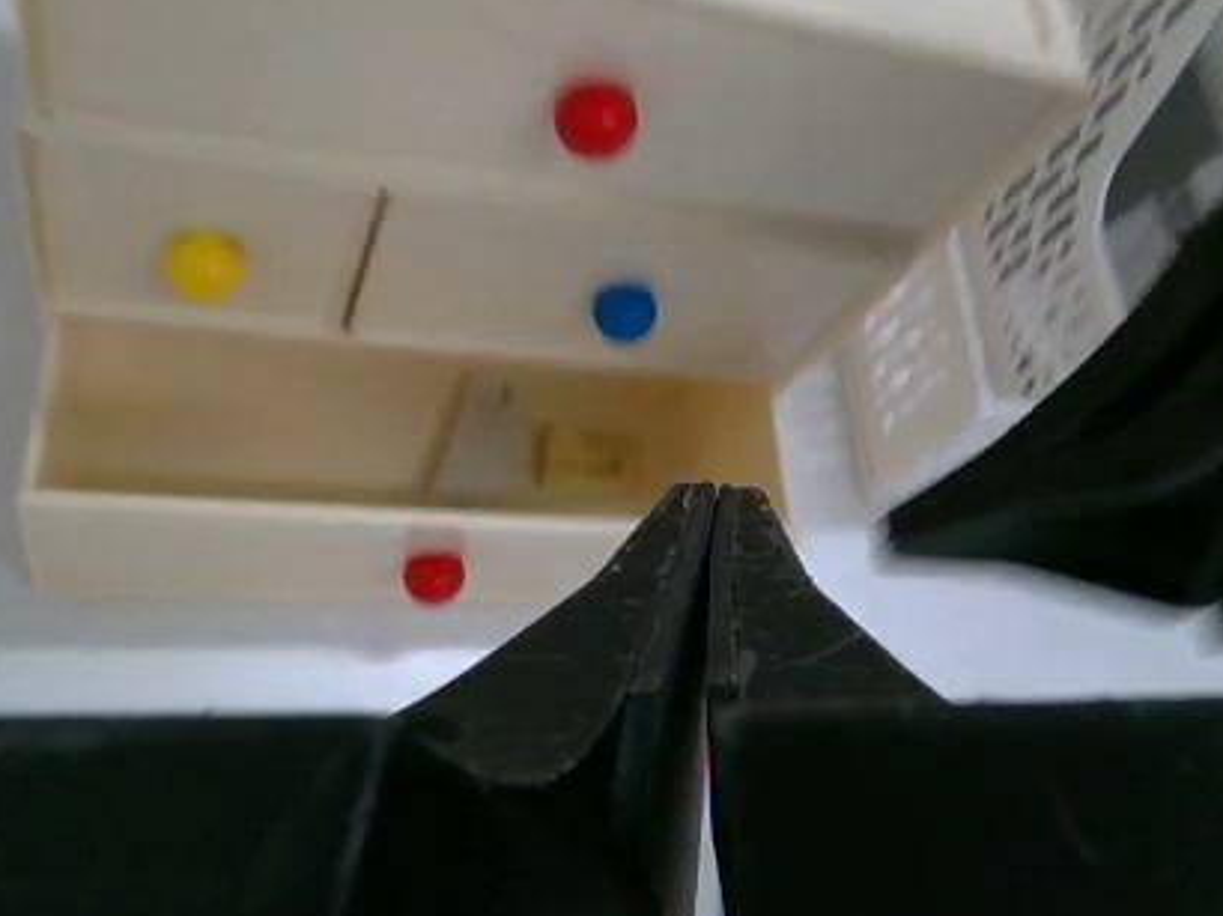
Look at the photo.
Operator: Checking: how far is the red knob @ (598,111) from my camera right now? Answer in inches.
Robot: 10.1
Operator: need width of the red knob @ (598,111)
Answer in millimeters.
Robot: 18
